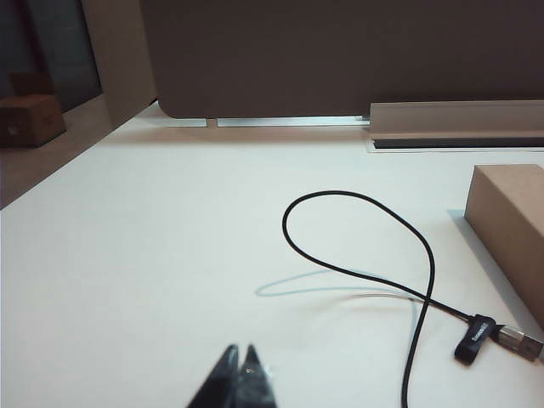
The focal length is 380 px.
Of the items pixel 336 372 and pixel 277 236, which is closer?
pixel 336 372

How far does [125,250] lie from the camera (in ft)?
1.384

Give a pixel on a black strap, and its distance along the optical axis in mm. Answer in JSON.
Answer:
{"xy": [476, 336], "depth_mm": 286}

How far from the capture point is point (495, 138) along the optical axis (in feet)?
2.257

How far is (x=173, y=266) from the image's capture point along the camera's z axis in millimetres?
393

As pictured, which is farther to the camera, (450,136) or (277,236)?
(450,136)

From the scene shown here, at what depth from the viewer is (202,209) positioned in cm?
49.7

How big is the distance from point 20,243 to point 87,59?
3.910 m

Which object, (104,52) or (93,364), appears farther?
(104,52)

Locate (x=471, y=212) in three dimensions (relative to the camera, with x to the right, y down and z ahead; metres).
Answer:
(0.216, 0.009, 0.437)

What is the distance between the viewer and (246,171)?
0.602 meters

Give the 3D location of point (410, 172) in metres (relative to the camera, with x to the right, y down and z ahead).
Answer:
(0.196, -0.049, 0.576)

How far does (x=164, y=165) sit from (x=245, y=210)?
217mm

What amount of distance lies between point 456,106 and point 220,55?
44.9 centimetres

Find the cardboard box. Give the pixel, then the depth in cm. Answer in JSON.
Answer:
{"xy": [518, 230], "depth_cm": 33.5}

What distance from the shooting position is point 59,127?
3.346 meters

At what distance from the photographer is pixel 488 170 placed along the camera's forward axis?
1.346 ft

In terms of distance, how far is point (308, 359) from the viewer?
285 mm

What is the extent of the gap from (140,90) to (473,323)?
3067mm
